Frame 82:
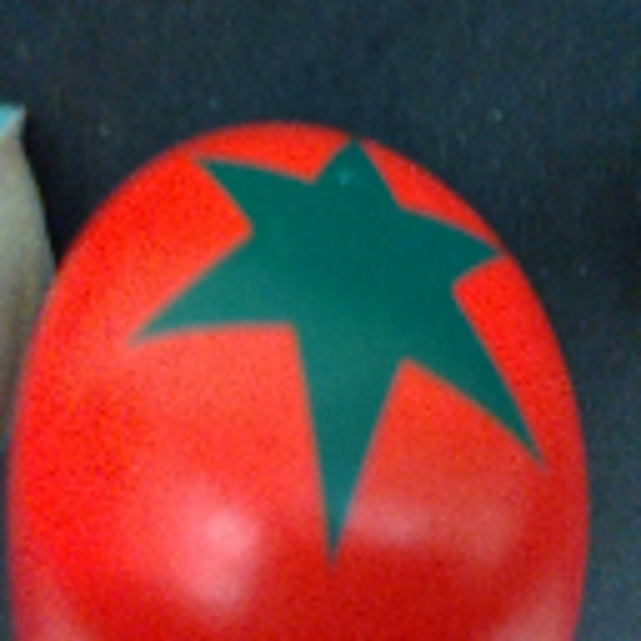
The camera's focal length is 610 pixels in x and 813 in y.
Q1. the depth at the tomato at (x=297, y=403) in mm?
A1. 34

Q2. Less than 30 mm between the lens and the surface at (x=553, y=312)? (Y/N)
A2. N

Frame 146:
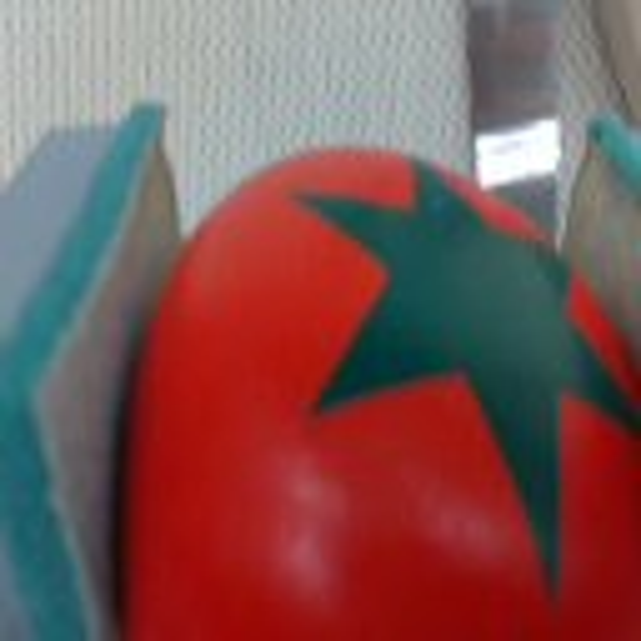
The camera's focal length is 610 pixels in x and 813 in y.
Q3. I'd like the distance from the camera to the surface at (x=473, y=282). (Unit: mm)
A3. 60

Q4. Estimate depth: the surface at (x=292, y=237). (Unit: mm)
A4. 62

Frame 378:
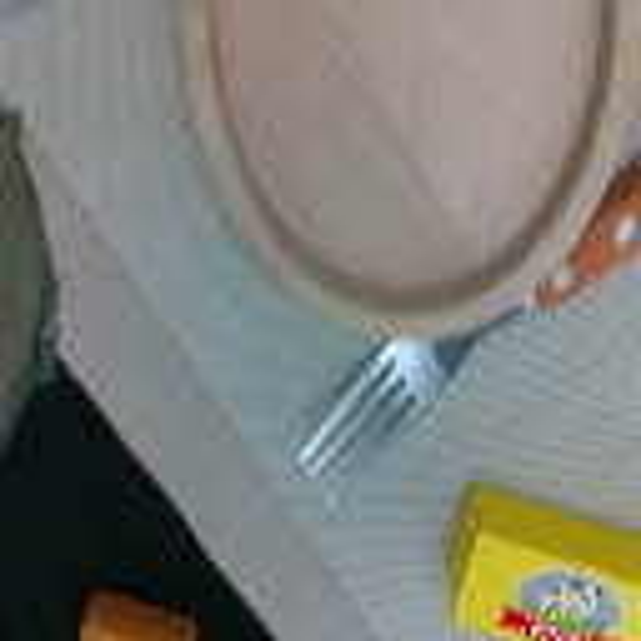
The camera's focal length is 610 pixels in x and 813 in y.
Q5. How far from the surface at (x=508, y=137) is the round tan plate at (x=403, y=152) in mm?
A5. 33

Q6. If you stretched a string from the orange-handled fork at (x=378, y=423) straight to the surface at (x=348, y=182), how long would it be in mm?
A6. 83

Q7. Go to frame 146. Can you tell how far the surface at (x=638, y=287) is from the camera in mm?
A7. 67

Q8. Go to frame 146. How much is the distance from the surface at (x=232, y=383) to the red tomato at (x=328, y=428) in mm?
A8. 10

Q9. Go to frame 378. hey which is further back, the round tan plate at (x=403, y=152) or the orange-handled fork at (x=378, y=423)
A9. orange-handled fork

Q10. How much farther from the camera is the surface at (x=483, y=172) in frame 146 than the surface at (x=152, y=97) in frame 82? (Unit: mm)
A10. 68

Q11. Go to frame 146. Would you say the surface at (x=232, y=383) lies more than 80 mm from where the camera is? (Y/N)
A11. N

